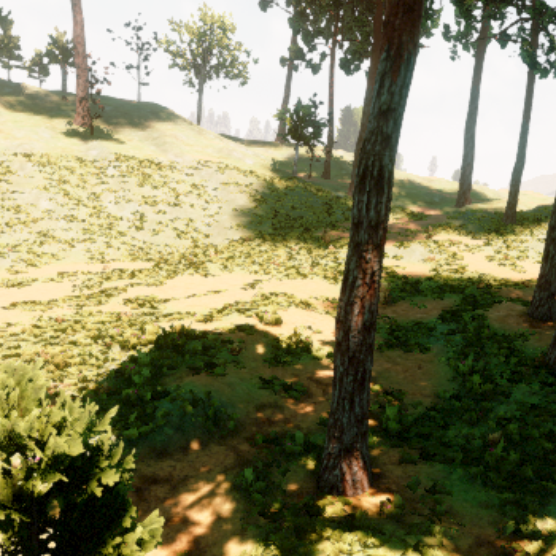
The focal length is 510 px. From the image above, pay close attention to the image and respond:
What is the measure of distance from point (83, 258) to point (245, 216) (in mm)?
9564

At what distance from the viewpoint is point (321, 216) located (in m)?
33.1

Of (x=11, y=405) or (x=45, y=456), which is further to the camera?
(x=11, y=405)

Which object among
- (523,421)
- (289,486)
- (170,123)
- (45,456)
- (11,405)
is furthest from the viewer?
(170,123)

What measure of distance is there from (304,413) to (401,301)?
372 inches

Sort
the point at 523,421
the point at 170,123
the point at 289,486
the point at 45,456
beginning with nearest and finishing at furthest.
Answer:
the point at 45,456, the point at 289,486, the point at 523,421, the point at 170,123

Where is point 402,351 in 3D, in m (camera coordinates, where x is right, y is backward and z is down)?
(3.52, -13.74, 2.09)

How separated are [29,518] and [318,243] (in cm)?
2453

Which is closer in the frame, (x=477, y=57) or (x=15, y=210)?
(x=15, y=210)

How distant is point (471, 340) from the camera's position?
12803 mm

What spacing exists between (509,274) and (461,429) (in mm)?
14135

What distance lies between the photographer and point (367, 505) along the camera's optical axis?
23.1 ft

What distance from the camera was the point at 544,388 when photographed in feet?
31.7

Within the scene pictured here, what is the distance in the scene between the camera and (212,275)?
22.5m

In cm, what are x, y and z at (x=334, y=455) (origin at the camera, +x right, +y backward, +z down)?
(87, -745, 271)

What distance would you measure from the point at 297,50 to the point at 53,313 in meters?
35.7

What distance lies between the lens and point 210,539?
667cm

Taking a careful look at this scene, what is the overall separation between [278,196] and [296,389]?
25.7m

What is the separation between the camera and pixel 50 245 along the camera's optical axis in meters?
28.6

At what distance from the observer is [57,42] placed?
53.4m

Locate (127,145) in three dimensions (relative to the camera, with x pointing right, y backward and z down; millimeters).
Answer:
(-10822, -41810, -9620)

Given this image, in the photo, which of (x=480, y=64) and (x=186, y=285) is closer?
(x=186, y=285)

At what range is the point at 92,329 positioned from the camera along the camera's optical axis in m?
16.0
